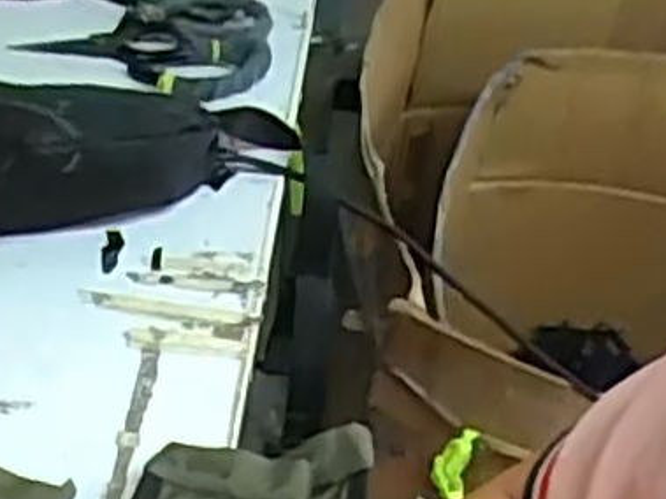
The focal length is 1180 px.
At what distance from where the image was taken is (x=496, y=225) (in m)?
1.452

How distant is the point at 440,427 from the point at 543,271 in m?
0.563

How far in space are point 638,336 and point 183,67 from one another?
87.8 centimetres

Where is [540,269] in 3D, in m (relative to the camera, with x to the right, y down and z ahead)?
(0.241, 0.028, 1.483)

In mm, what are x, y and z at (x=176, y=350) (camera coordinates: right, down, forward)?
(-86, 55, 639)

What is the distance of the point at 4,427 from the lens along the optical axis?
58.9 centimetres

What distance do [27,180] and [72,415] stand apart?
14.0cm

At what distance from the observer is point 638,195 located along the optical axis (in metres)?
1.413

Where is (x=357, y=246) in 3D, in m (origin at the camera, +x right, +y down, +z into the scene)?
(0.018, -0.001, 1.039)

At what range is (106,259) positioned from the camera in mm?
686

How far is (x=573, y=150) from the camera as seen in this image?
1368 mm

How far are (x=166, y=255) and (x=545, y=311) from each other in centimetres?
90.0

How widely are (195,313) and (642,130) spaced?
2.669 feet

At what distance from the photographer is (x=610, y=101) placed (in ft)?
4.344

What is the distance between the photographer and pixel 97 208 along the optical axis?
27.15 inches

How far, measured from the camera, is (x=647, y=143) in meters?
1.365

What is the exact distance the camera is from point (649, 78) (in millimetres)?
1311
